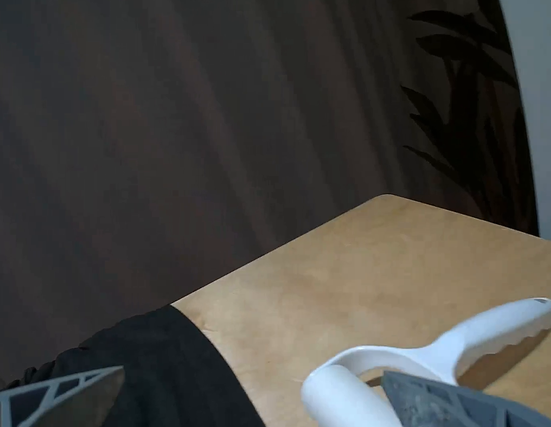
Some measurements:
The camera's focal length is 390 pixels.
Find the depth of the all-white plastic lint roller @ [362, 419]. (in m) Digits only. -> 0.210
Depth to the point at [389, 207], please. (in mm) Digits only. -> 558
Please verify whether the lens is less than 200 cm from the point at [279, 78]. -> Yep.
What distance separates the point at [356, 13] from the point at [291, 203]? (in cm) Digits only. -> 57.8
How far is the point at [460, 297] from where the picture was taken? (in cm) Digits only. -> 33.4
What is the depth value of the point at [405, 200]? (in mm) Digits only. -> 558
